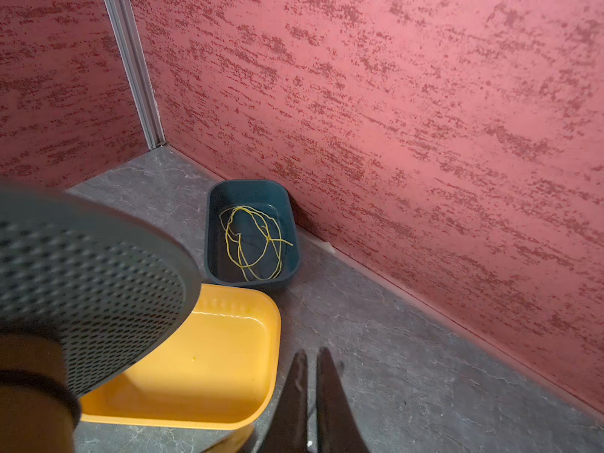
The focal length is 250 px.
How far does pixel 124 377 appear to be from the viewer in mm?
361

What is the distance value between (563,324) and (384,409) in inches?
11.94

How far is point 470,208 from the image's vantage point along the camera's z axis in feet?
1.201

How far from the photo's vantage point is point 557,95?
0.253m

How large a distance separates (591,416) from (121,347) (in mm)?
681

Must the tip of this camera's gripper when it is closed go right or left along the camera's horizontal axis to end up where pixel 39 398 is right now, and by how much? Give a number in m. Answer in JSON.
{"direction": "left", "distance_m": 0.083}

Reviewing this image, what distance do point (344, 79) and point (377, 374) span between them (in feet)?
1.411

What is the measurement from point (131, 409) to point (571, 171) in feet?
1.942

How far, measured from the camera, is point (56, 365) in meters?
0.090

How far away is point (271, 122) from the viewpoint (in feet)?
1.582

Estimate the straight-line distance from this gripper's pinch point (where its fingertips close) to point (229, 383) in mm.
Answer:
339

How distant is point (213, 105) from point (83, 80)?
27.6 centimetres

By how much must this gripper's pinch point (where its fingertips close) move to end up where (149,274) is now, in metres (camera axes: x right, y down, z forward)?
(-0.055, -0.032, -0.003)

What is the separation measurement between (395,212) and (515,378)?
1.119 feet

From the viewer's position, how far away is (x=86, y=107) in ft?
1.879

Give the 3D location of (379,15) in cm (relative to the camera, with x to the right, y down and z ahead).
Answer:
(9.4, -23.7, 29.7)

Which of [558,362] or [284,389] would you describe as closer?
[284,389]

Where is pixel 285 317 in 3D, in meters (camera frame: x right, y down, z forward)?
(-0.028, 0.148, 0.450)

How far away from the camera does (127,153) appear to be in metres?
0.697

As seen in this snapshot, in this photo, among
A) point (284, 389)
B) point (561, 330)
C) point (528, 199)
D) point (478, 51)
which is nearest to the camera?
point (284, 389)

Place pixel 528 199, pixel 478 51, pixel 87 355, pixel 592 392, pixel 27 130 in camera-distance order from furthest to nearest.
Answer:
pixel 27 130 → pixel 592 392 → pixel 528 199 → pixel 478 51 → pixel 87 355

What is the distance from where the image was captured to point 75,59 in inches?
20.36

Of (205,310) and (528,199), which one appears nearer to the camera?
(528,199)

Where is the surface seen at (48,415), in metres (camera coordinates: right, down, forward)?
(-0.079, 0.056, 0.084)

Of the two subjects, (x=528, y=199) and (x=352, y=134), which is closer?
(x=528, y=199)

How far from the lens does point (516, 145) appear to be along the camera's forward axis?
0.294 metres

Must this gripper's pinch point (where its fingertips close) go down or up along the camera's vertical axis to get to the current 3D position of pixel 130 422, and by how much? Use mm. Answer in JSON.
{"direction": "down", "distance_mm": 150}
